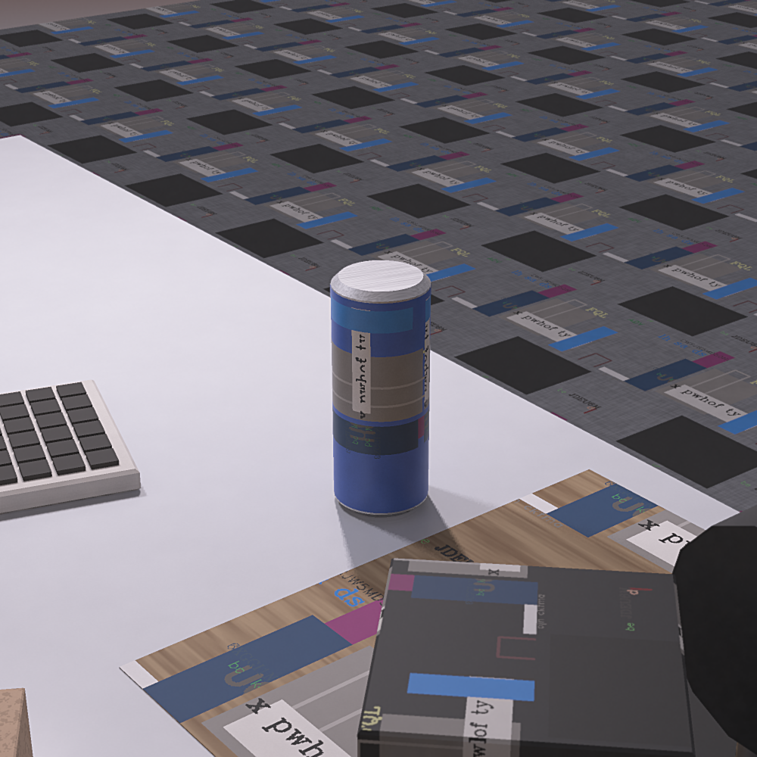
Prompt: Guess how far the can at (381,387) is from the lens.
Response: ~82.1 centimetres

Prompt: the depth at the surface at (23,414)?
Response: ~93.8 centimetres

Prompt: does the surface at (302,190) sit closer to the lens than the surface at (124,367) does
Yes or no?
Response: No

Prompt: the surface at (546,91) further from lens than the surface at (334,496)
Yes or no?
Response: Yes

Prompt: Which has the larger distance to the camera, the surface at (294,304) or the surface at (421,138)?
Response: The surface at (421,138)

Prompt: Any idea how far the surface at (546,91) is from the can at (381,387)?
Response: ~359.7 centimetres

